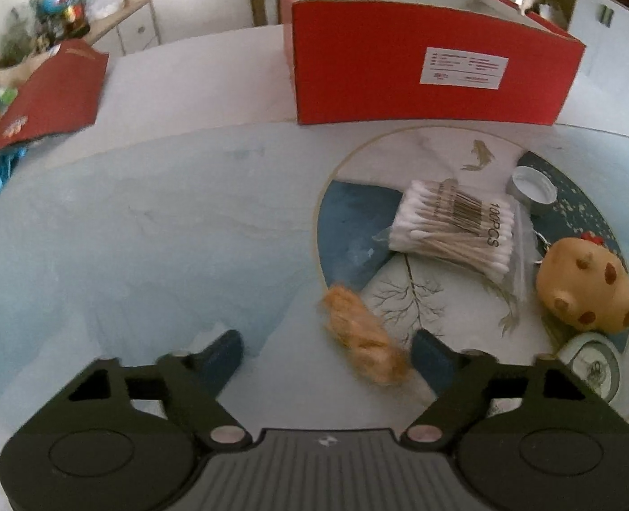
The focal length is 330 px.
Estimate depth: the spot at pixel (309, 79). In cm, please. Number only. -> 22.9
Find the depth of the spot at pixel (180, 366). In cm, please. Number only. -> 9.2
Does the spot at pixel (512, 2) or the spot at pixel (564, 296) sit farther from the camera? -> spot at pixel (512, 2)
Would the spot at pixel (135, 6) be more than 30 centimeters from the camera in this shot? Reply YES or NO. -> YES
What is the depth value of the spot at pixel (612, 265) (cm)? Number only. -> 12.4
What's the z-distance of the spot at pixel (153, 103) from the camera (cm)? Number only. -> 31.4
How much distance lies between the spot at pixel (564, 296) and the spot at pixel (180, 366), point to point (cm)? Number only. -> 17.1
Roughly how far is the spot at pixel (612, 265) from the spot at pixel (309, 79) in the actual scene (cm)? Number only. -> 23.7
